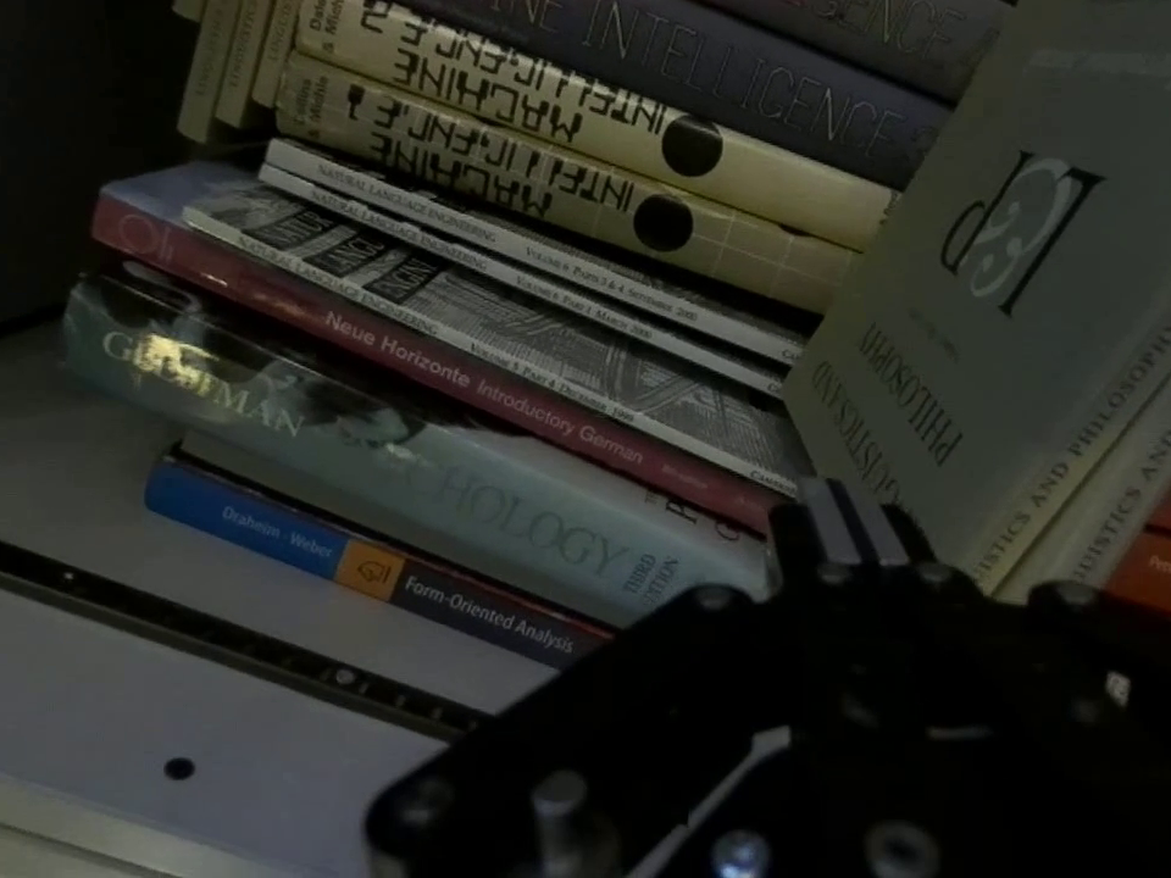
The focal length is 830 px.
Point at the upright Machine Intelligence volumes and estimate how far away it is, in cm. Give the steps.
Location: (594, 182)
Opposite edges: (549, 223), (574, 154)
Size in pixels = sqrt((574 - 549)**2 + (223 - 154)**2) = 73 px
True size ~ 2.8 cm
Depth = focal length * true size / size in pixels = 830 * 2.8 / 73 = 31.8 cm
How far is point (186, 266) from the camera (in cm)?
28.5
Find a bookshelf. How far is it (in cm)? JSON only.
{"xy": [32, 682], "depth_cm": 25.3}
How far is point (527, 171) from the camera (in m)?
0.324
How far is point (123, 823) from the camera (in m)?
0.229
